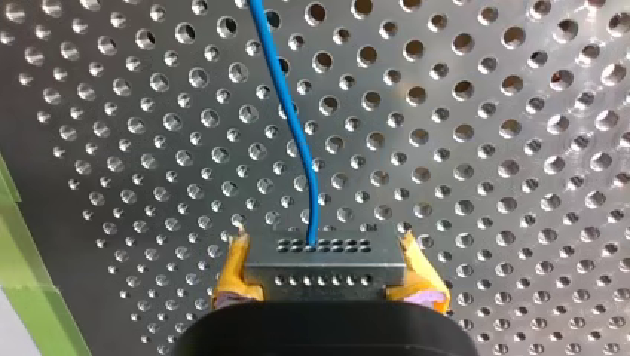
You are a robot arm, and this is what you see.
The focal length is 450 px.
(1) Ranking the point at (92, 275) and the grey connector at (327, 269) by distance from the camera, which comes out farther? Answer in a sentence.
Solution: Checking the point at (92, 275) against the grey connector at (327, 269), the farther from the camera turns out to be the point at (92, 275).
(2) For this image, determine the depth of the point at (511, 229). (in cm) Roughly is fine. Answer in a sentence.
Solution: Along the camera's viewing axis, the point at (511, 229) is 23 cm out.
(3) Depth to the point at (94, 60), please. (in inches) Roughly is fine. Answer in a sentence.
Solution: From where the picture was taken, the point at (94, 60) is about 8 in away.
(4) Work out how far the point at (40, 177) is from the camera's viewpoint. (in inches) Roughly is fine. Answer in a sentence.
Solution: From where the picture was taken, the point at (40, 177) is about 10 in away.
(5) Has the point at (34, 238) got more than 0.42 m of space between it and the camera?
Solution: no
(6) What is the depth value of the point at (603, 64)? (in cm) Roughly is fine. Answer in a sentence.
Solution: The estimated depth of the point at (603, 64) from the camera is 19 cm.
